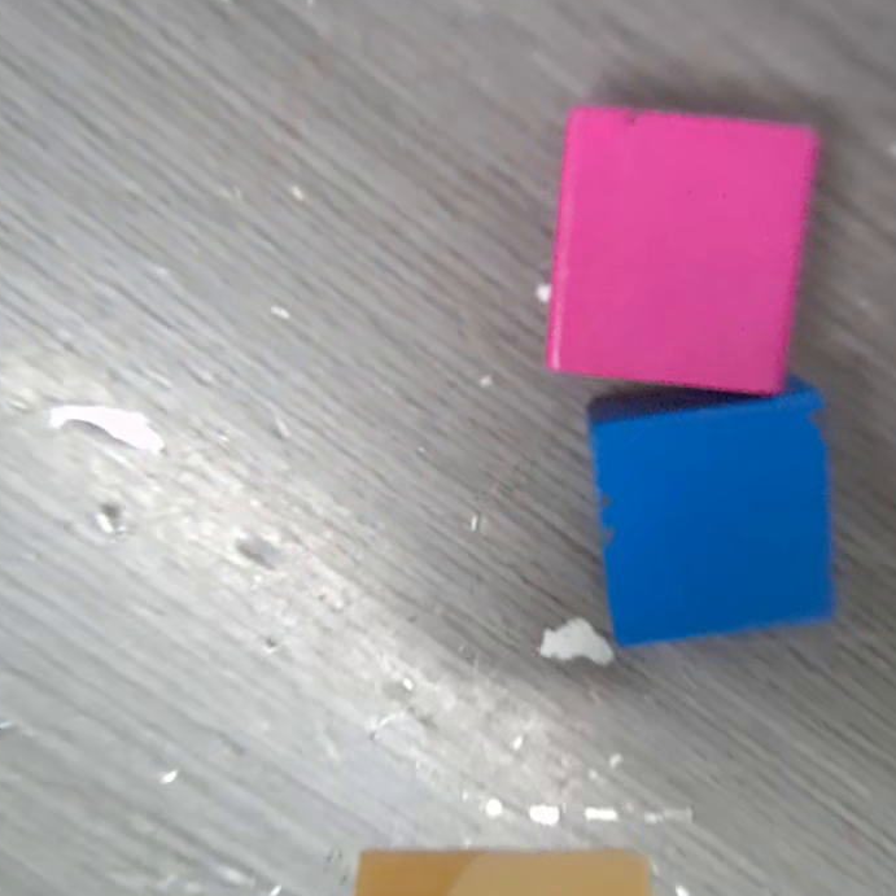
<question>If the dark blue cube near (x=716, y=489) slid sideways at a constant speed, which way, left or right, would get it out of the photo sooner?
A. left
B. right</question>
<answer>B. right</answer>
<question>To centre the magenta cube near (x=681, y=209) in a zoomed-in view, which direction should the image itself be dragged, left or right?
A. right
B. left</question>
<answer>B. left</answer>
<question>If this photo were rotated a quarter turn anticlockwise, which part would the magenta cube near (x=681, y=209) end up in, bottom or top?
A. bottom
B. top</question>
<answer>B. top</answer>
